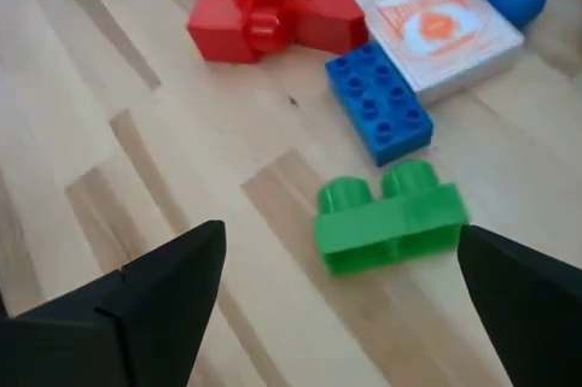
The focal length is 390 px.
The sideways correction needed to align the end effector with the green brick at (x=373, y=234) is 1.8 centimeters right.
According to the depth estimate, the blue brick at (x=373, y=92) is 20.9 centimeters from the camera.
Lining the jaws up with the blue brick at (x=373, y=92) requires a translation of 2.5 centimeters right and 2.2 centimeters up.
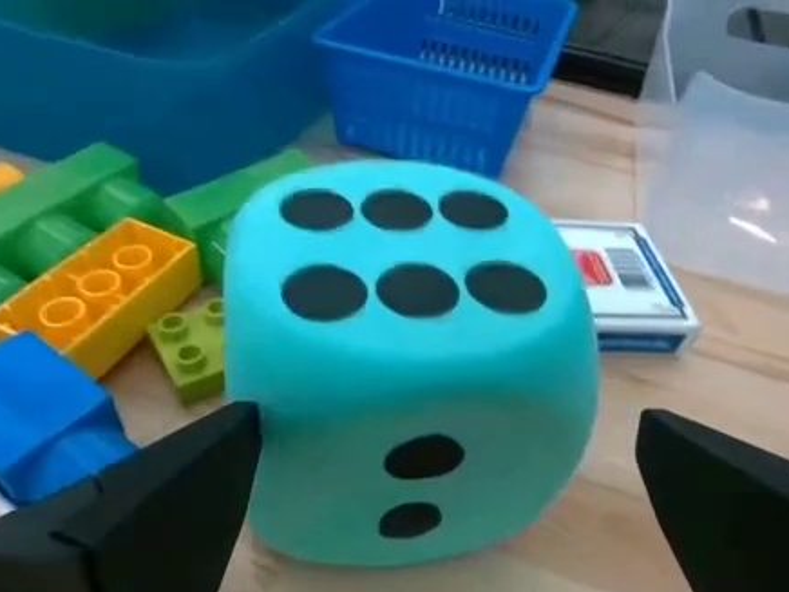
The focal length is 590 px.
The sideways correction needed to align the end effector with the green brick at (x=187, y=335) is 8.2 centimeters left.
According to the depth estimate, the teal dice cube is 10.5 centimeters from the camera.
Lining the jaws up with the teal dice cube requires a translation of 0.7 centimeters left and 1.3 centimeters up.
